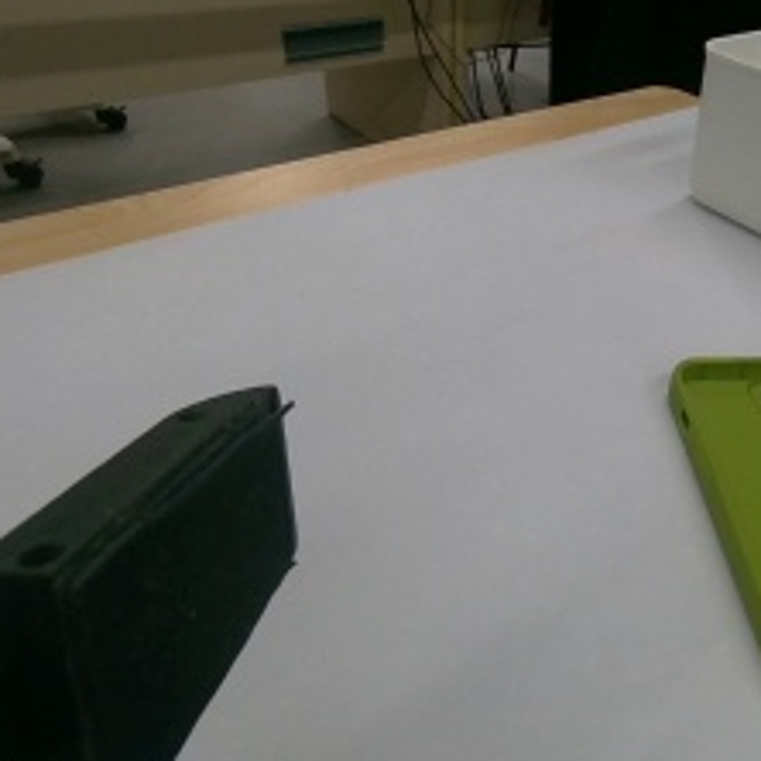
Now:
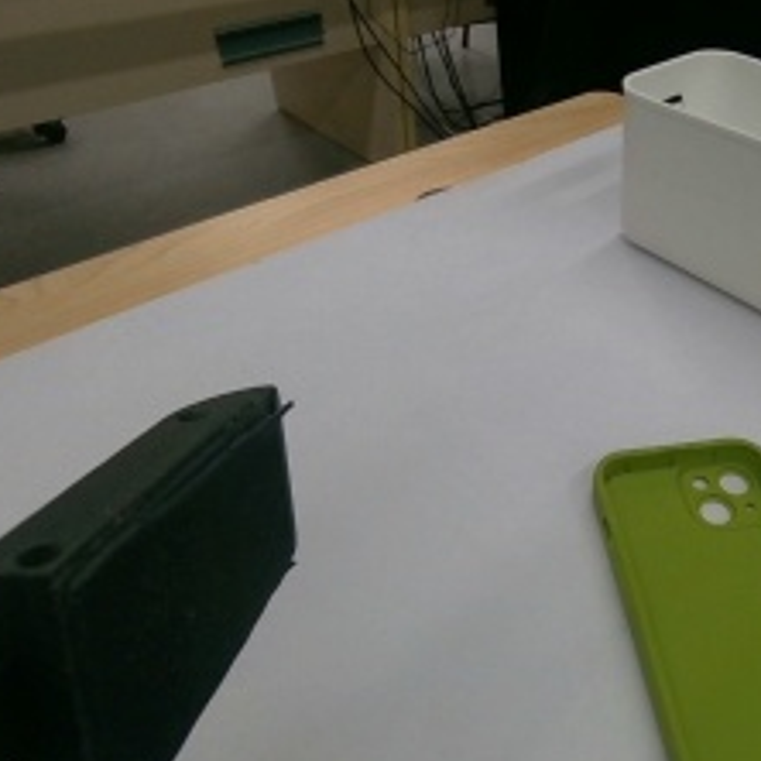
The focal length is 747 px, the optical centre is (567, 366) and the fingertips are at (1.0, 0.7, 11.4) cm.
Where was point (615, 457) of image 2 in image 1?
[693, 362]
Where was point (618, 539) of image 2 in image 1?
[695, 430]
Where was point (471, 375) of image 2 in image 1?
[547, 295]
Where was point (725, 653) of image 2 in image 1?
out of view
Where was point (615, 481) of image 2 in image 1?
[691, 384]
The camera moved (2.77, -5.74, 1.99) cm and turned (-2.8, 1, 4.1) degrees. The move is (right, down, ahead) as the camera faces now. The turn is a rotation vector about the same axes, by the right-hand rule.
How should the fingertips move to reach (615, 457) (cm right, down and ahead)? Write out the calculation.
Same point in image 1: (693, 362)
Lens distortion: small
Corrected for the turn = (693, 362) rotated by (2.8, -1, -4.1) degrees = (678, 317)
Shift in y = 317 - 457 = -140 px
Pixels from centre = 317 - 366 = -49 px
Depth = (focal length * move down - pixels from centre * move ahead) / shift = (747 * (-5.74) - (-49) * 1.99) / (-140) = (-4287.78 - (-97.51)) / (-140) = -4190.27 / (-140) = 29.9 cm
Right of the camera = (x - centre x) * depth / focal length = (615 - 567) * 29.9 / 747 = 1.9 cm
Down from the camera = (y - centre y) * depth / focal length = (457 - 366) * 29.9 / 747 = 3.6 cm
Offset = (right, down, depth) - fingertips = (1.9, 3.6, 29.9) - (1.0, 0.7, 11.4) = (0.9, 2.9, 18.5) cm
Would the fingertips close on that exact spot? no
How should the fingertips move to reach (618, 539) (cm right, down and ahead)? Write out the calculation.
Same point in image 1: (695, 430)
Lens distortion: small
Corrected for the turn = (695, 430) rotated by (2.8, -1, -4.1) degrees = (684, 384)
Shift in y = 384 - 539 = -155 px
Pixels from centre = 384 - 366 = 18 px
Depth = (focal length * move down - pixels from centre * move ahead) / shift = (747 * (-5.74) - 18 * 1.99) / (-155) = (-4287.78 - 35.82) / (-155) = -4323.6 / (-155) = 27.9 cm
Right of the camera = (x - centre x) * depth / focal length = (618 - 567) * 27.9 / 747 = 1.9 cm
Down from the camera = (y - centre y) * depth / focal length = (539 - 366) * 27.9 / 747 = 6.5 cm
Offset = (right, down, depth) - fingertips = (1.9, 6.5, 27.9) - (1.0, 0.7, 11.4) = (0.9, 5.8, 16.5) cm
Would the fingertips close on that exact spot? no
